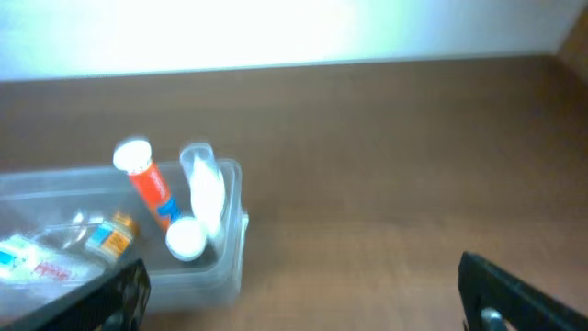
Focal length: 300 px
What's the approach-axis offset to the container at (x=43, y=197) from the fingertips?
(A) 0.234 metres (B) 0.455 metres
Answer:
(A)
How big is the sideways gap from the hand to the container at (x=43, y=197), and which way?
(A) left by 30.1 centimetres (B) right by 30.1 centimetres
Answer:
(A)
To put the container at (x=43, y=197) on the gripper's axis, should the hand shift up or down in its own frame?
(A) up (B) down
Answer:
(B)
